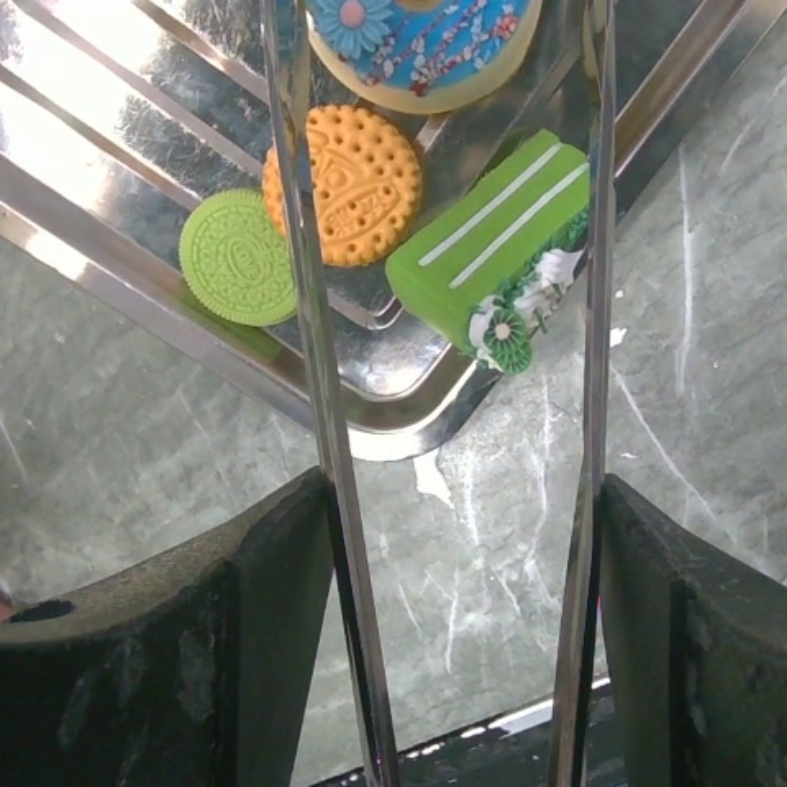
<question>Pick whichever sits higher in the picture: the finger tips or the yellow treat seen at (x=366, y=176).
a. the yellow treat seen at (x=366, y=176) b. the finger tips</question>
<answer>a. the yellow treat seen at (x=366, y=176)</answer>
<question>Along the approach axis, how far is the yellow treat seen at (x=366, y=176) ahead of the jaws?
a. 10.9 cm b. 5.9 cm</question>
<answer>a. 10.9 cm</answer>
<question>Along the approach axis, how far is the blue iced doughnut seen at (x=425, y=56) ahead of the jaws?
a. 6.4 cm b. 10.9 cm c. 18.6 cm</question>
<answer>b. 10.9 cm</answer>
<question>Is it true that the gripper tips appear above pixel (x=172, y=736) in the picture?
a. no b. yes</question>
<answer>b. yes</answer>
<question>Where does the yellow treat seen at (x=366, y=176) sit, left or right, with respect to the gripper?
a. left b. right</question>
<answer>a. left</answer>
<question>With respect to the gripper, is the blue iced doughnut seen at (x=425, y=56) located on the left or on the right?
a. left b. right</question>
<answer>a. left</answer>
